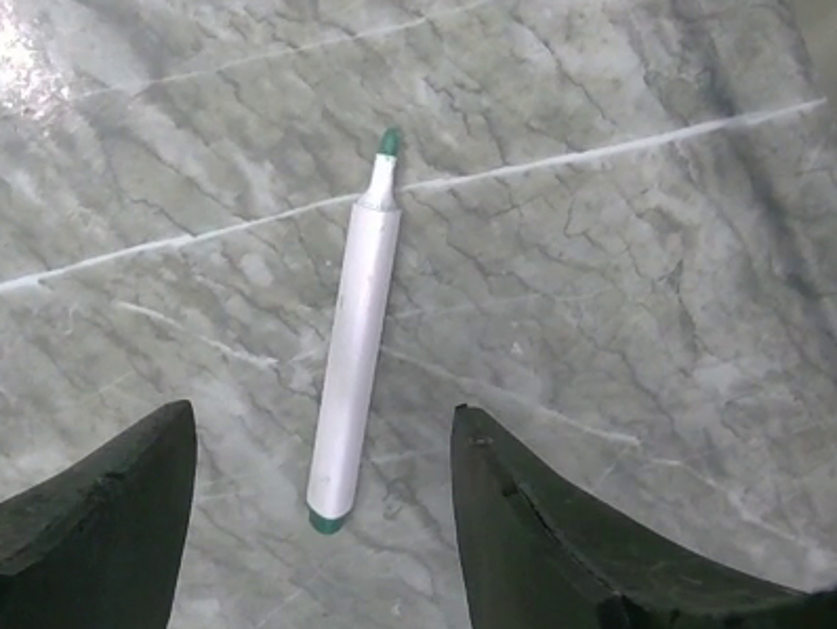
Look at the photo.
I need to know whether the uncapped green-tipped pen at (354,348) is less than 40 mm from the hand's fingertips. no
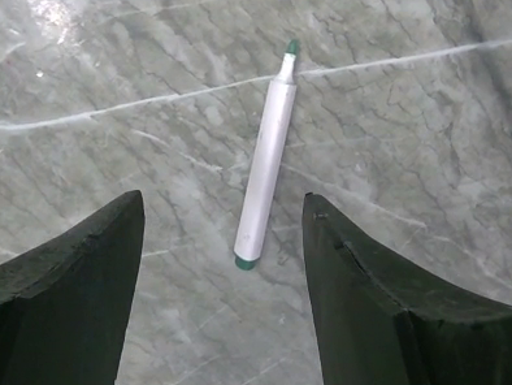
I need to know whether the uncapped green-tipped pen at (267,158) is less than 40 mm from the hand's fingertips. no
